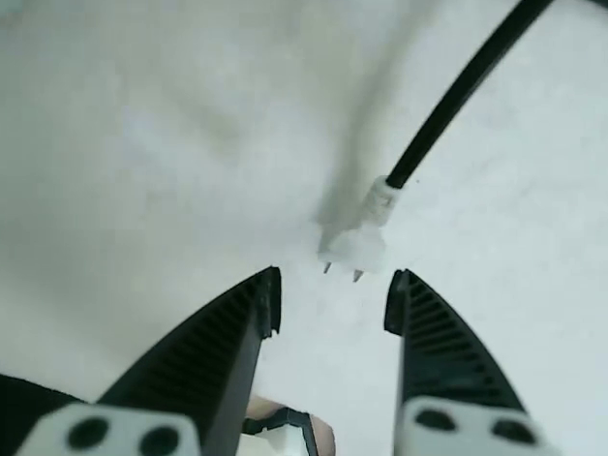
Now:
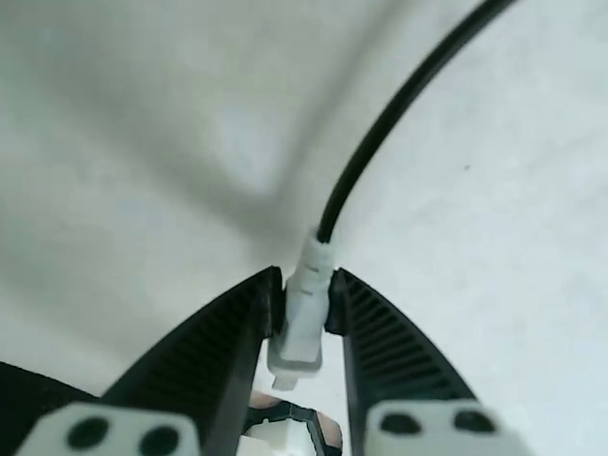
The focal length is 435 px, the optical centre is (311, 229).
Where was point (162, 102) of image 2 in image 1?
[199, 137]
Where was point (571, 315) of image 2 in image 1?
[511, 299]
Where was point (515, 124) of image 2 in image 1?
[447, 147]
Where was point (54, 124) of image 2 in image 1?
[115, 155]
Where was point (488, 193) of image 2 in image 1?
[435, 198]
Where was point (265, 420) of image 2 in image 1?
[264, 429]
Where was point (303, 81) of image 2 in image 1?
[301, 120]
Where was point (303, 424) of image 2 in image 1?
[299, 429]
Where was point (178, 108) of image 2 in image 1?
[211, 142]
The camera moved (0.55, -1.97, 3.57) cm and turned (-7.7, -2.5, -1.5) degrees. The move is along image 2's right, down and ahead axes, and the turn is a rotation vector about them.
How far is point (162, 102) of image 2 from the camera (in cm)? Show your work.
Same point in image 1: (199, 137)
Lens distortion: small
Corrected for the turn = (199, 137) rotated by (7.7, 2.5, 1.5) degrees = (218, 72)
Parallax in x = 218 - 162 = 56 px
Pixels from centre = 218 - 311 = -93 px
Depth = (focal length × move right - pixels from centre × move ahead) / parallax = (435 × 0.55 - (-93) × 3.57) / 56 = (239.25 - (-332.01)) / 56 = 571.26 / 56 = 10.2 cm
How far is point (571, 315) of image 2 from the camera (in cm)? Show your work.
Same point in image 1: (511, 299)
Lens distortion: small
Corrected for the turn = (511, 299) rotated by (7.7, 2.5, 1.5) degrees = (530, 246)
Parallax in y = 246 - 315 = -69 px
Pixels from centre = 246 - 229 = 17 px
Depth = (focal length × move down - pixels from centre × move ahead) / parallax = (435 × (-1.97) - 17 × 3.57) / (-69) = (-856.95 - 60.69) / (-69) = -917.64 / (-69) = 13.3 cm
